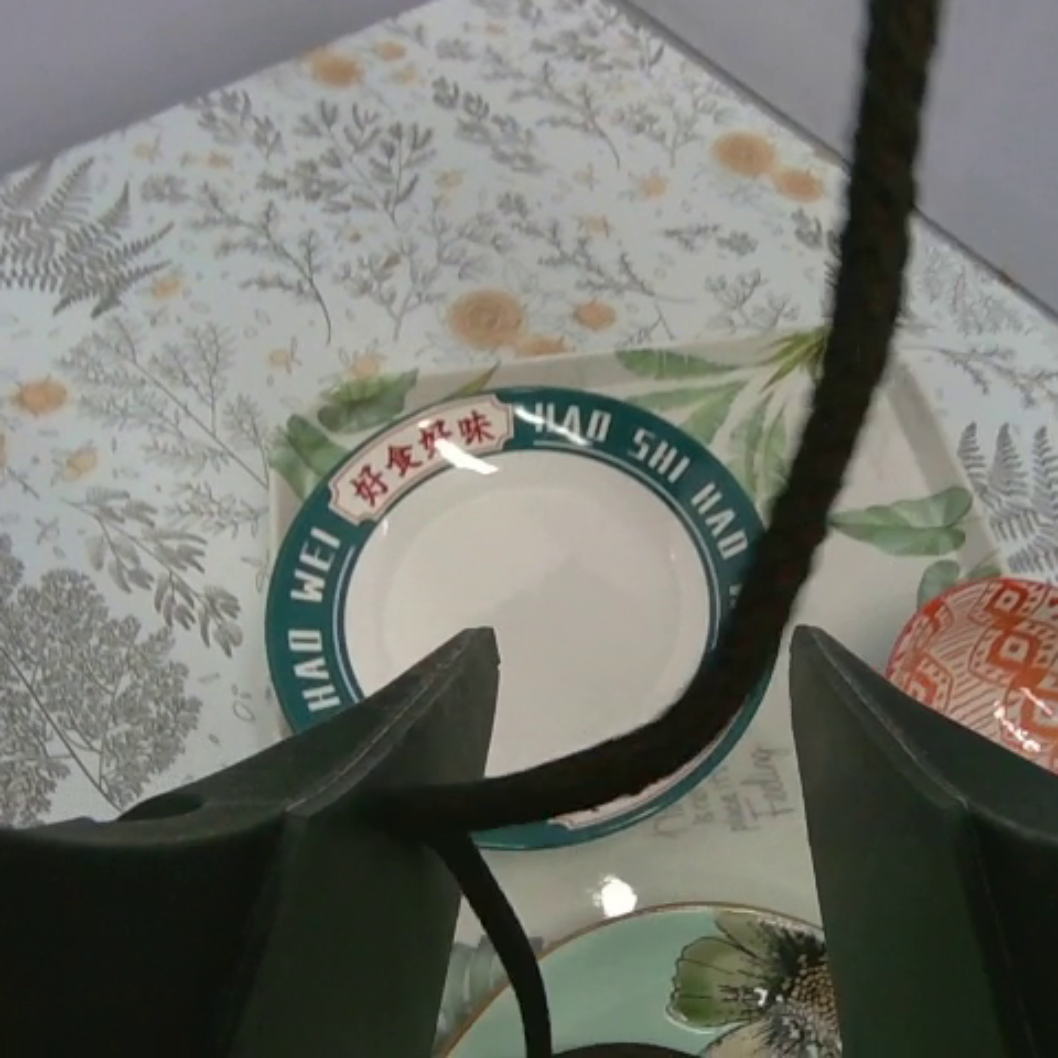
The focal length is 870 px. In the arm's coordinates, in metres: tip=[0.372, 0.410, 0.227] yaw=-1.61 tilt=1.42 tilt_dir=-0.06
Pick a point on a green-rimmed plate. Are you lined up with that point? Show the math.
Green-rimmed plate: pixel (563, 519)
Spot straight below the gripper: (603, 867)
Gap right in the image ~ -0.022 m
Gap up in the image ~ 0.141 m
Image right, in the arm's axes = (cos(yaw), sin(yaw)) = (cos(-1.61), sin(-1.61)) = (-0.039, -0.999)
Image up, in the arm's axes = (-sin(yaw), cos(yaw)) = (0.999, -0.039)
Move = gap right * image right + gap up * image up = -0.022 * (-0.039, -0.999) + 0.141 * (0.999, -0.039) = (0.142, 0.016) m
New position = tip + move = (0.372, 0.410) + (0.142, 0.016) = (0.514, 0.426) m
Distance to move = sqrt(0.142**2 + 0.016**2) = 0.143 m
Lined up (within 0.02 m)? 0.143 >= 0.02, so no
